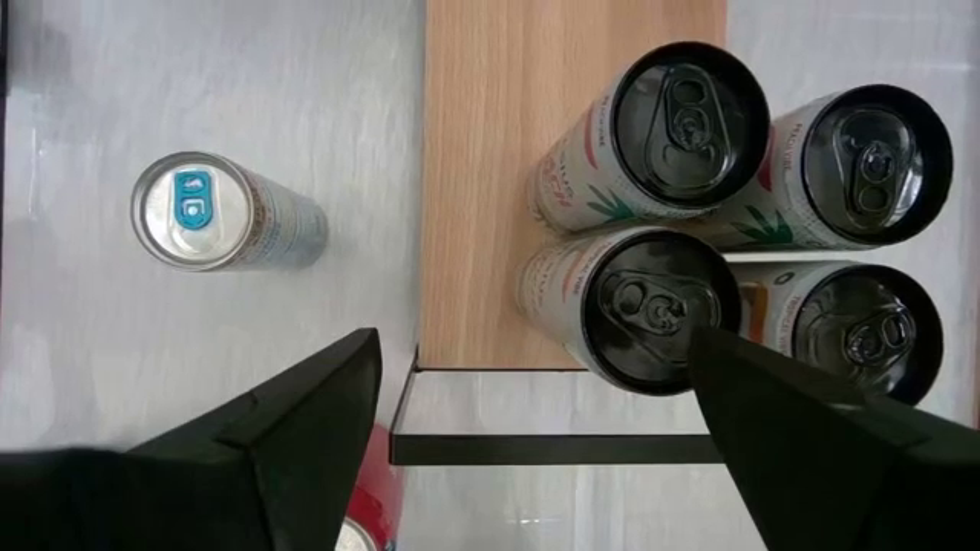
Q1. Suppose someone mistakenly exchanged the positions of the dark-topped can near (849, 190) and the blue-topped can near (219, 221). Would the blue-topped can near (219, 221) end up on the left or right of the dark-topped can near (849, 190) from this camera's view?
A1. right

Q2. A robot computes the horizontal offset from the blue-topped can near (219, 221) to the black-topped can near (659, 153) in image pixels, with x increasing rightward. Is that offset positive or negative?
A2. positive

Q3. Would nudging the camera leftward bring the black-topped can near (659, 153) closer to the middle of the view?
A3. no

